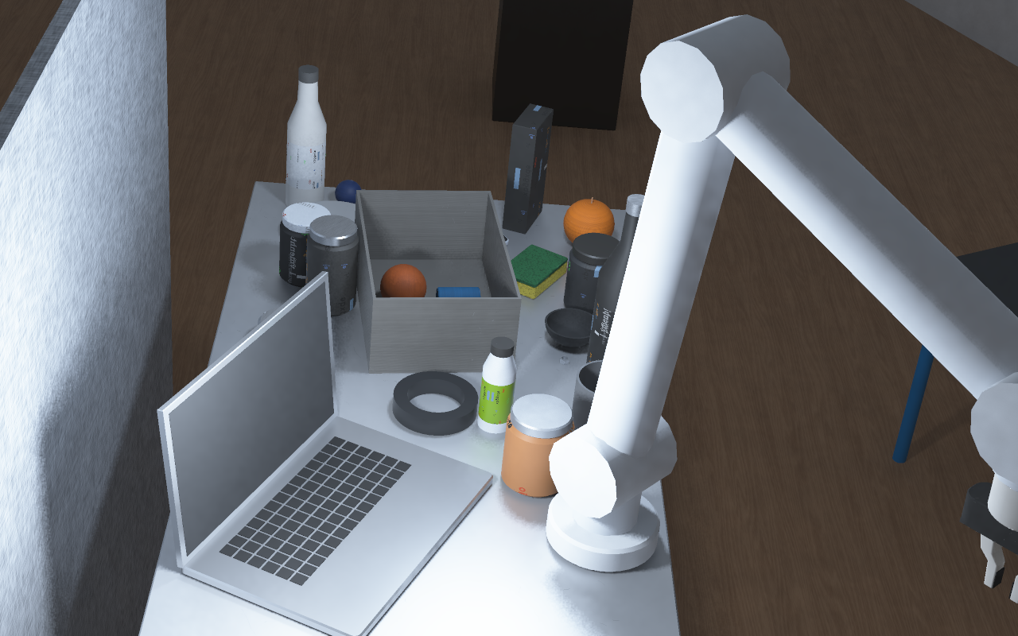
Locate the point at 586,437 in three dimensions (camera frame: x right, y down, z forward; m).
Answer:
(0.089, 0.137, 1.968)

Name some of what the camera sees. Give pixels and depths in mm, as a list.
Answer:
- sponge (537, 269): 2556 mm
- jar (335, 258): 2388 mm

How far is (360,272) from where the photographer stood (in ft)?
8.05

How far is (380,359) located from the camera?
7.632 feet

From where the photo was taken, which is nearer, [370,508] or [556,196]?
[370,508]

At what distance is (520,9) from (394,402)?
238.9cm

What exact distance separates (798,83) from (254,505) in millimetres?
3305

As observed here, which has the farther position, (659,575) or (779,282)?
(779,282)

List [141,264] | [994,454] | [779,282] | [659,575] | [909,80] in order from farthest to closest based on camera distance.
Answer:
[909,80] > [779,282] > [141,264] > [659,575] > [994,454]

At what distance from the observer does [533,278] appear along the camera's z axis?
2533mm

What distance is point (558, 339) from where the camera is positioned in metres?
2.41

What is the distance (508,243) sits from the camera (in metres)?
2.67

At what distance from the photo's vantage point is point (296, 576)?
1.96m

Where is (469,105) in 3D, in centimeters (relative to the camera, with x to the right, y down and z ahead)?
(-10.8, -58.3, 469.6)

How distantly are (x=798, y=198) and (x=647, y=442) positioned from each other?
1.406 feet

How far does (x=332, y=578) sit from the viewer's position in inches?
77.33

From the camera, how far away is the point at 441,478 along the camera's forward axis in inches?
84.11

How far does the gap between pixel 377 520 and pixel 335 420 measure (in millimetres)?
205
